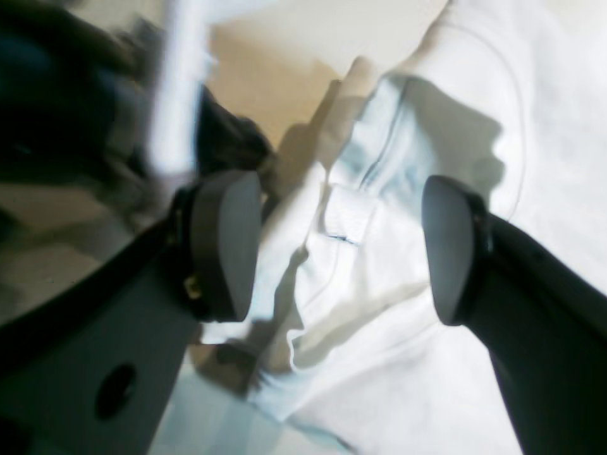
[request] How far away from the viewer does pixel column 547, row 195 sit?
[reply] 27.7 cm
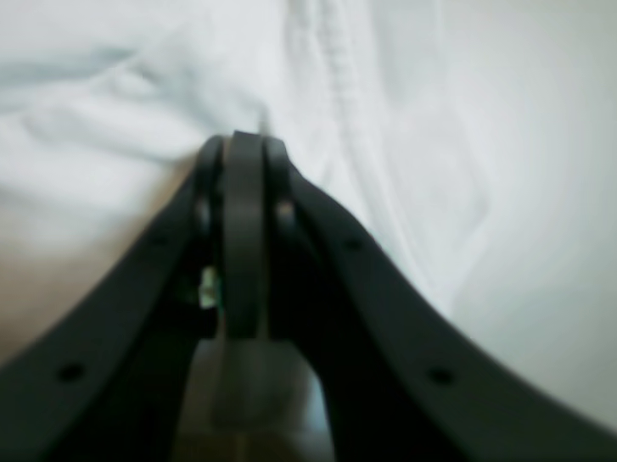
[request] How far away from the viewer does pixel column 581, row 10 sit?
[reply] 12.0 cm
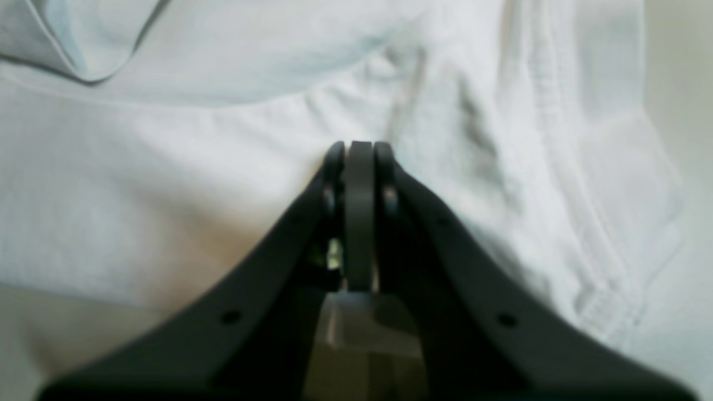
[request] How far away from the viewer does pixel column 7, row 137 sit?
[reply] 12.8 cm
